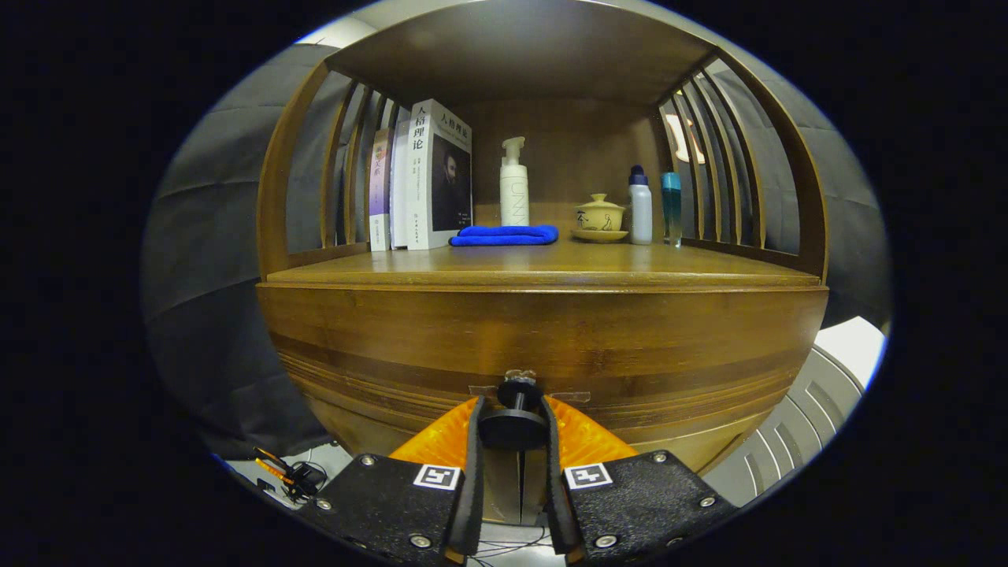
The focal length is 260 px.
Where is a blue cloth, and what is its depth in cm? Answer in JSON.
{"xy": [474, 235], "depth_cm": 36.0}
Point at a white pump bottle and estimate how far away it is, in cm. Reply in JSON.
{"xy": [513, 170], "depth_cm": 36.5}
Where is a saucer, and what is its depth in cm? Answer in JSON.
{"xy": [593, 235], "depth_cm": 35.5}
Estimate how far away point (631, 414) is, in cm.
15.0
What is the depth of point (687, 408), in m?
0.144
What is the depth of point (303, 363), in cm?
19.3
